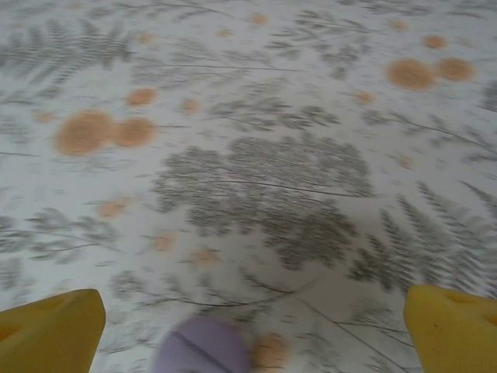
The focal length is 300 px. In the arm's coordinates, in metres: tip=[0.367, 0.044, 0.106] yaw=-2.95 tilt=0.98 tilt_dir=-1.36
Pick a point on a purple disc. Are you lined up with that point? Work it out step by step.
Purple disc: at (202, 345)
Going straight down, the gripper lands at: (259, 331)
Offset right in the image ≈ -0.029 m
Offset up in the image ≈ -0.009 m
Image right, in the arm's axes = (cos(yaw), sin(yaw)) = (cos(-2.95), sin(-2.95)) = (-0.982, -0.190)
Image up, in the arm's axes = (-sin(yaw), cos(yaw)) = (0.190, -0.982)
Move = offset right × image right + offset up × image up = -0.029 × (-0.982, -0.190) + (-0.009) × (0.190, -0.982) = (0.027, 0.014) m
Target = tip + move = (0.367, 0.044) + (0.027, 0.014) = (0.394, 0.058) m
Distance to move = √(0.027² + 0.014²) = 0.030 m
Lined up (within 0.02 m)? 0.030 ≥ 0.02, so no
